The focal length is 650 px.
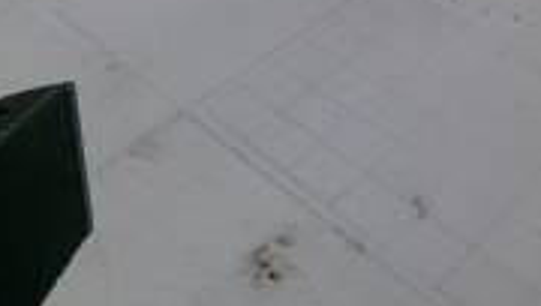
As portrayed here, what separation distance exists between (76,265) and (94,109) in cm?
7.6

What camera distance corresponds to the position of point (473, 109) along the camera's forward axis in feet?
0.859

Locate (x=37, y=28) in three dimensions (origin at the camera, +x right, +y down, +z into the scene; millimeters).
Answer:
(-113, -62, 327)

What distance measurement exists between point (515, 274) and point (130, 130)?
158 millimetres

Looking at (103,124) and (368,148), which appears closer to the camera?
(368,148)

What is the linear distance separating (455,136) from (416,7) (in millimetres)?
85

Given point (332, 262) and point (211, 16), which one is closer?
point (332, 262)

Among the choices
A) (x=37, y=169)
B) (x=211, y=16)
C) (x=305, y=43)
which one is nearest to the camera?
(x=37, y=169)

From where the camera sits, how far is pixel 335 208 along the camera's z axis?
23.9cm

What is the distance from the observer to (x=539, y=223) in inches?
8.83

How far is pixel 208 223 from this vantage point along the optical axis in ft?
0.789

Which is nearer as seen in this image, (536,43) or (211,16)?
(536,43)

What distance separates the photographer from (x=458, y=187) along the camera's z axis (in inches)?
9.37

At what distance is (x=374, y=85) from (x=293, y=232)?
0.080m

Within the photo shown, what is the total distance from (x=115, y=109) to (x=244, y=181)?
0.071 m

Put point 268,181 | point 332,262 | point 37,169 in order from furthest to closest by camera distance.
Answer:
point 268,181
point 332,262
point 37,169

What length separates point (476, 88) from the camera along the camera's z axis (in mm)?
270

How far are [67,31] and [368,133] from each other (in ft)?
0.525

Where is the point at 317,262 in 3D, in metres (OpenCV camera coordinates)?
(0.016, 0.036, 0.225)

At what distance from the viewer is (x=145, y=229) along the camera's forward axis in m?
0.242

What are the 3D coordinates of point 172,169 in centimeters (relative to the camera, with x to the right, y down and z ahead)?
(-3.7, 0.6, 25.9)

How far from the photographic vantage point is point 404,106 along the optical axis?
0.878 ft

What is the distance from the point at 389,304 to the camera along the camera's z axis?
0.698 ft
